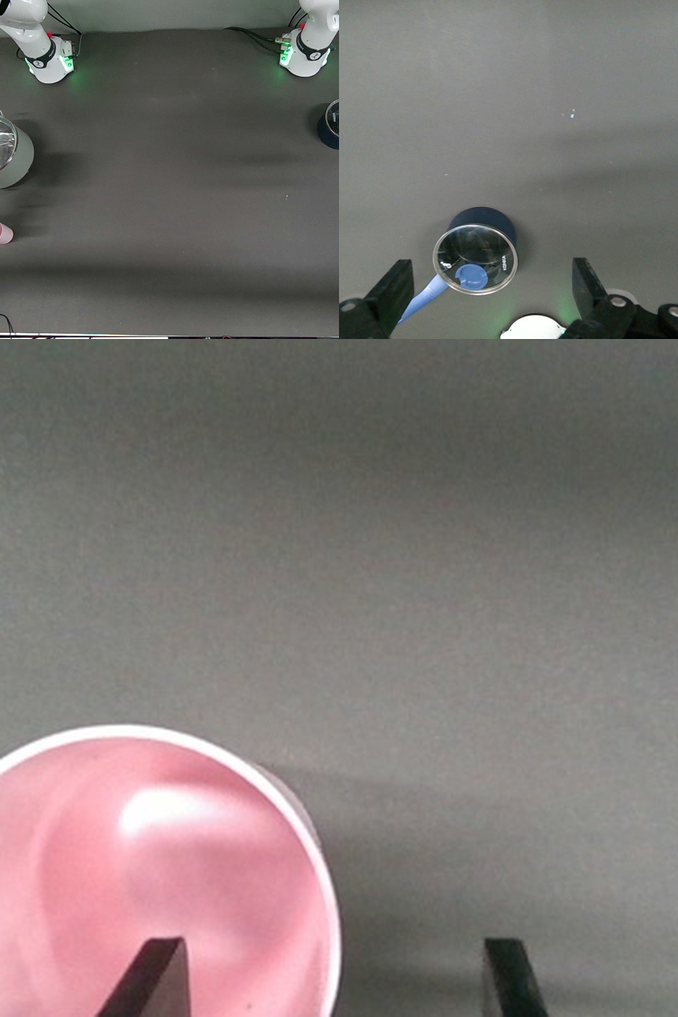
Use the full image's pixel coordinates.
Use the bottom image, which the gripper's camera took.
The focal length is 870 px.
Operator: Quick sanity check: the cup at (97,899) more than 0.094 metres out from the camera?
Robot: Yes.
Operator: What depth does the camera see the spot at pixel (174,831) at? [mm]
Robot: Roughly 229 millimetres.
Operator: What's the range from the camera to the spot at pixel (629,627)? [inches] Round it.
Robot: Roughly 9 inches.
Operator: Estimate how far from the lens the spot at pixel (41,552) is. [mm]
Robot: Roughly 239 millimetres.
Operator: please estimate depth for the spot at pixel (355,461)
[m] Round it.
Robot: Roughly 0.24 metres.
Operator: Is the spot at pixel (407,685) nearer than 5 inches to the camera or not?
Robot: No.
